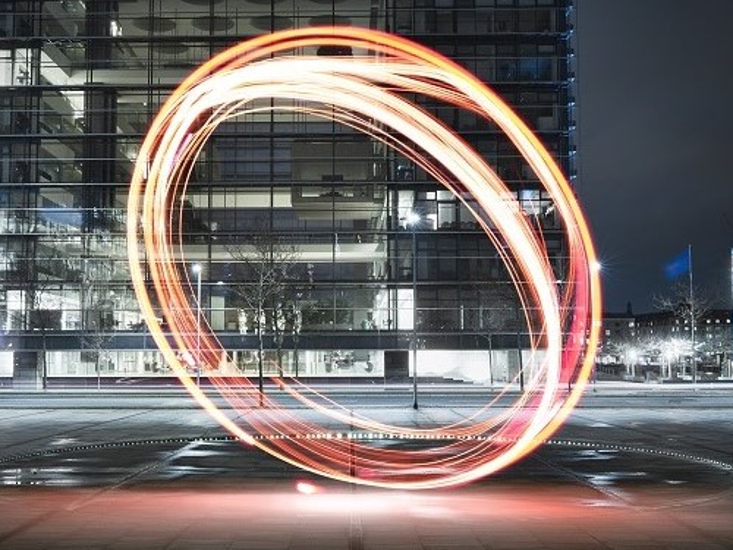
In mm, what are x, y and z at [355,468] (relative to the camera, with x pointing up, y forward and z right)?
(-4012, 19969, -233)

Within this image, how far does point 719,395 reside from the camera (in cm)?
5516

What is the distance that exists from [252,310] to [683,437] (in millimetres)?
51574

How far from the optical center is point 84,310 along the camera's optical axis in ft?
254

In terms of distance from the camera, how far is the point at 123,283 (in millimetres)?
78416

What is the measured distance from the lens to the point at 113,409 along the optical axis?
40.7 metres

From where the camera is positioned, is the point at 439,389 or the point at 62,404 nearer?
the point at 62,404

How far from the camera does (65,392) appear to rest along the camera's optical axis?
60879 mm

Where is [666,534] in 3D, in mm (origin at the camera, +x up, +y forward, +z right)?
(-3320, 12504, 3827)

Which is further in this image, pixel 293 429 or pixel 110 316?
pixel 110 316

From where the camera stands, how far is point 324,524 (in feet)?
43.2

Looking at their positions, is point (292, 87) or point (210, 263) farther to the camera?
point (210, 263)

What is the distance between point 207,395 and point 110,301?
25.2m

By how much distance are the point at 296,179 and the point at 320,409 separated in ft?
130

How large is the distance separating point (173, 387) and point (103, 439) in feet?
141

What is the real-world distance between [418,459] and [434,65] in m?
12.7

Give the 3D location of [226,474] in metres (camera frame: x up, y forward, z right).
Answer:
(-3.88, 18.64, -2.73)

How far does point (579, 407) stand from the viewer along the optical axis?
43776 mm

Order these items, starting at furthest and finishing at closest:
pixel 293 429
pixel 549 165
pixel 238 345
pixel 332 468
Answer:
pixel 238 345 → pixel 293 429 → pixel 549 165 → pixel 332 468

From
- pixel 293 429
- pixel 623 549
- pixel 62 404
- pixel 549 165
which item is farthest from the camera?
pixel 62 404

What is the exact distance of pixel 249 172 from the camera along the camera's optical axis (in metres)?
79.3

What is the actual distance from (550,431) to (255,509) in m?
16.7

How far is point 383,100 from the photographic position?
86.5 ft
